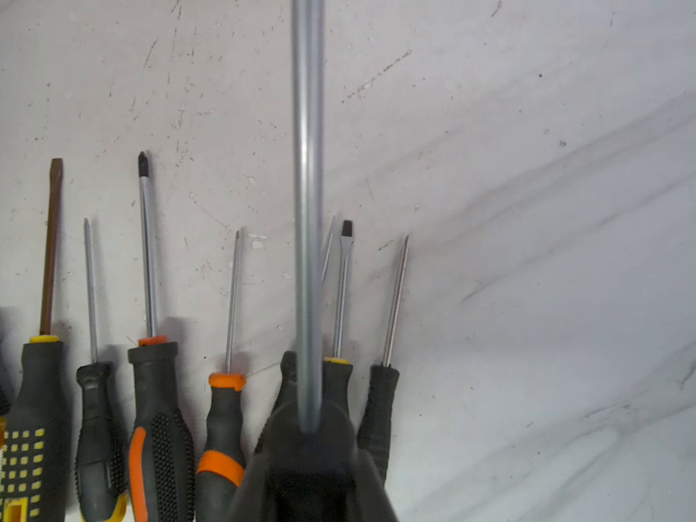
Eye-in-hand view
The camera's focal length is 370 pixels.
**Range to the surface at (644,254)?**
Approximately 9.6 in.

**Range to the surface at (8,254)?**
Approximately 7.7 in.

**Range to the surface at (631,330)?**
Approximately 9.3 in.

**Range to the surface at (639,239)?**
Approximately 9.6 in.

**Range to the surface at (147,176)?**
Approximately 8.2 in.

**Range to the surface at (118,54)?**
Approximately 8.6 in.

